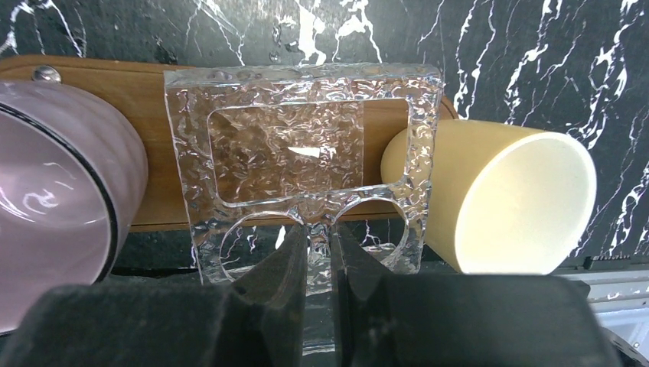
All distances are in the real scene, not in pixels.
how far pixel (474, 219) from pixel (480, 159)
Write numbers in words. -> Twenty-eight millimetres.
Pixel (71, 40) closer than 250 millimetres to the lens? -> Yes.
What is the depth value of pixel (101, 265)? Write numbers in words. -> One hundred twenty-one millimetres.
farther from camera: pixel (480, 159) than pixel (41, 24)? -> No.
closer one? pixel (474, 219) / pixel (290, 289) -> Pixel (290, 289).
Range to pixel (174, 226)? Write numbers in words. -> Two hundred twelve millimetres.
